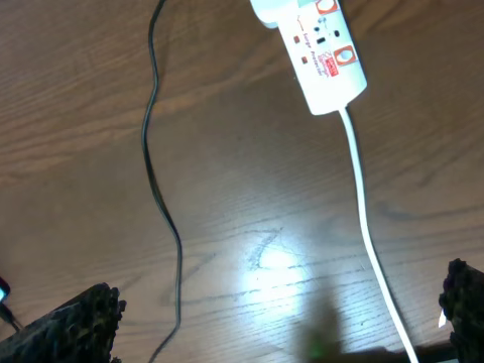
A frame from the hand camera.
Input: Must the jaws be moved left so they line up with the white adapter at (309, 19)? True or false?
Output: false
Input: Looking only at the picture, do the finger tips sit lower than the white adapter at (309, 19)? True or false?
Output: True.
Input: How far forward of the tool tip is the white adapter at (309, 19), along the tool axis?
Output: Roughly 29.4 centimeters.
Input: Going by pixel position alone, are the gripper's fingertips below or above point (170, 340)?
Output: Above.
